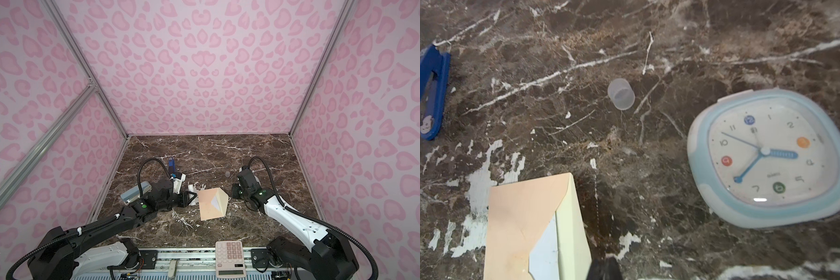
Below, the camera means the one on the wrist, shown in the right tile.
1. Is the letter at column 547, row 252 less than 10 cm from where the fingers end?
No.
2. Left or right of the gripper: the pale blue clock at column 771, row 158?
Right.
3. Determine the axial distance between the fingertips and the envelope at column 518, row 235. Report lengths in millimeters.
111 mm.
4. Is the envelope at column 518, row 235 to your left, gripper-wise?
Yes.
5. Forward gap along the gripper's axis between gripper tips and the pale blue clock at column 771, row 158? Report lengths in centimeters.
7.7 cm.
